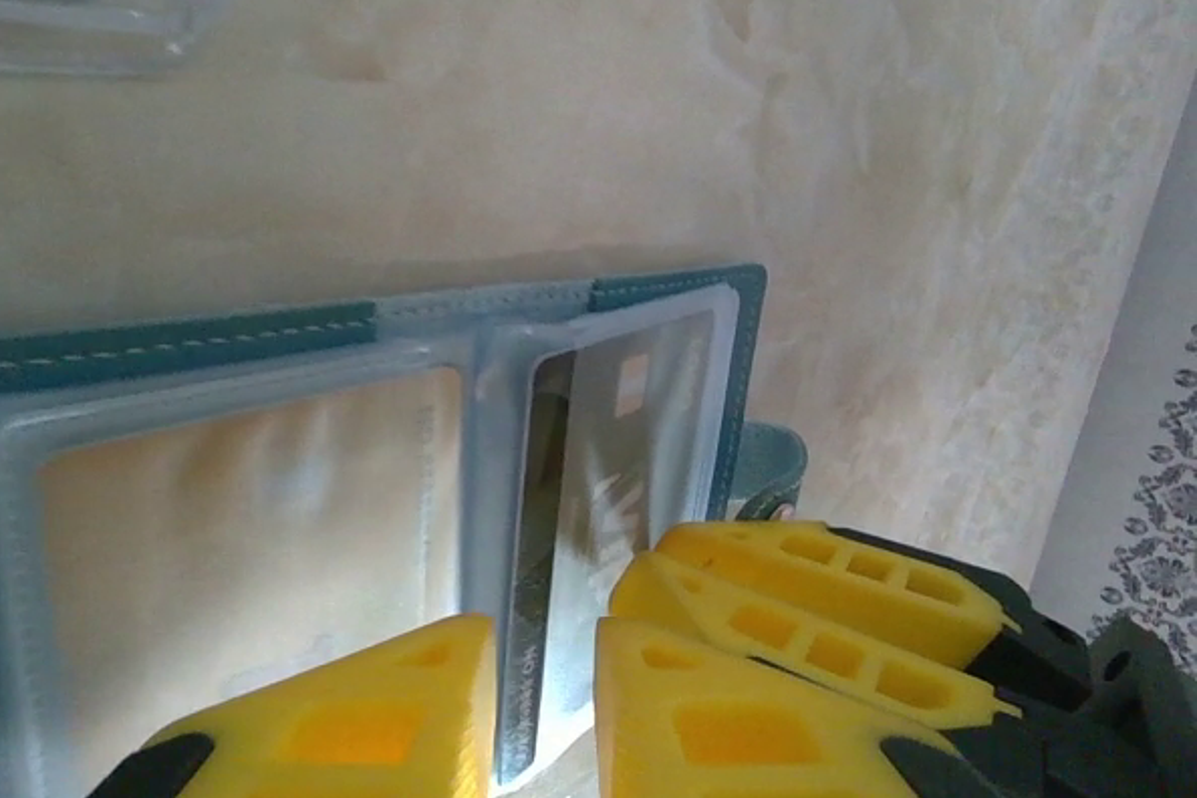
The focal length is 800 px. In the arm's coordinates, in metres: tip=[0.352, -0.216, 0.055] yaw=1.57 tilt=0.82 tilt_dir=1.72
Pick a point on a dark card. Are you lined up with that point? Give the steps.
Dark card: pixel (583, 482)
Spot straight below the gripper: (390, 555)
Gap right in the image ≈ 0.038 m
Gap up in the image ≈ -0.002 m
Image right, in the arm's axes = (cos(yaw), sin(yaw)) = (cos(1.57), sin(1.57)) = (0.001, 1.000)
Image up, in the arm's axes = (-sin(yaw), cos(yaw)) = (-1.000, 0.001)
Move = gap right × image right + gap up × image up = 0.038 × (0.001, 1.000) + (-0.002) × (-1.000, 0.001) = (0.002, 0.038) m
Target = tip + move = (0.352, -0.216) + (0.002, 0.038) = (0.354, -0.178) m
Distance to move = √(0.002² + 0.038²) = 0.038 m
Lined up (within 0.02 m)? 0.038 ≥ 0.02, so no
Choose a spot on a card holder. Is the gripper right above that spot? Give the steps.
Card holder: pixel (152, 349)
Spot straight below the gripper: (390, 555)
Gap right in the image ≈ -0.026 m
Gap up in the image ≈ 0.035 m
Image right, in the arm's axes = (cos(yaw), sin(yaw)) = (cos(1.57), sin(1.57)) = (0.001, 1.000)
Image up, in the arm's axes = (-sin(yaw), cos(yaw)) = (-1.000, 0.001)
Move = gap right × image right + gap up × image up = -0.026 × (0.001, 1.000) + 0.035 × (-1.000, 0.001) = (-0.035, -0.026) m
Target = tip + move = (0.352, -0.216) + (-0.035, -0.026) = (0.317, -0.242) m
Distance to move = √((-0.035)² + (-0.026)²) = 0.044 m
Lined up (within 0.02 m)? 0.044 ≥ 0.02, so no
